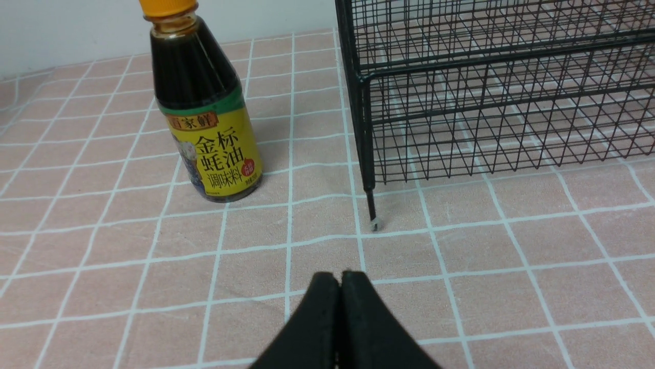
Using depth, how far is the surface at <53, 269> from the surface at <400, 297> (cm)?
Somewhere around 24.6 cm.

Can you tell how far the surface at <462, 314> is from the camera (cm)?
About 27.3 cm.

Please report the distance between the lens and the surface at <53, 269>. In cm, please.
Somewhere near 33.2 cm.

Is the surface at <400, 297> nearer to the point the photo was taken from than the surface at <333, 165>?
yes

